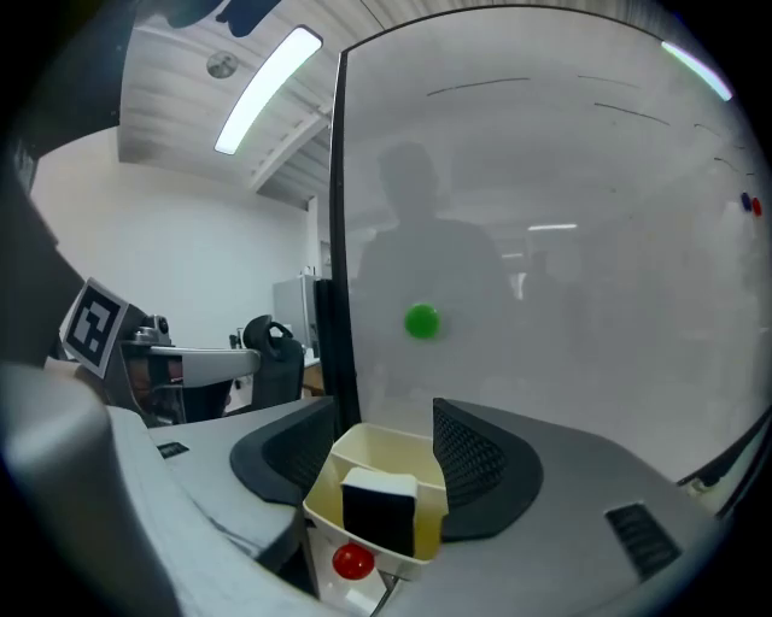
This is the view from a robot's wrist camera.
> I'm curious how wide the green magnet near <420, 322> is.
Probably around 30 mm.
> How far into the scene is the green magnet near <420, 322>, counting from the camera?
Close to 151 mm.
